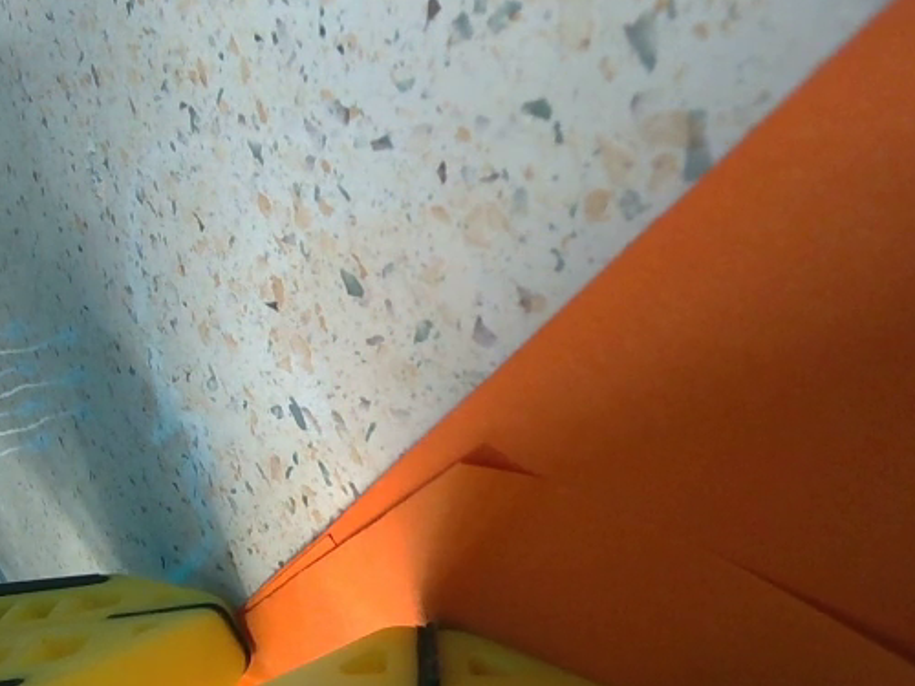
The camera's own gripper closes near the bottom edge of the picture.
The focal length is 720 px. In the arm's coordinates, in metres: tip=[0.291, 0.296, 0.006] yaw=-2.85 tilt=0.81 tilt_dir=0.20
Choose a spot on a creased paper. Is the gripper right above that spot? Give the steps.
Creased paper: pixel (732, 430)
Going straight down, the gripper lands at: (442, 661)
Offset right in the picture ≈ 0.033 m
Offset up in the picture ≈ 0.045 m
Picture right, in the arm's axes = (cos(yaw), sin(yaw)) = (cos(-2.85), sin(-2.85)) = (-0.958, -0.287)
Picture up, in the arm's axes = (-sin(yaw), cos(yaw)) = (0.287, -0.958)
Move = offset right × picture right + offset up × picture up = 0.033 × (-0.958, -0.287) + 0.045 × (0.287, -0.958) = (-0.019, -0.053) m
Goal = tip + move = (0.291, 0.296) + (-0.019, -0.053) = (0.272, 0.243) m
Length of the move = √((-0.019)² + (-0.053)²) = 0.056 m
Lined up (within 0.02 m)? 0.056 ≥ 0.02, so no
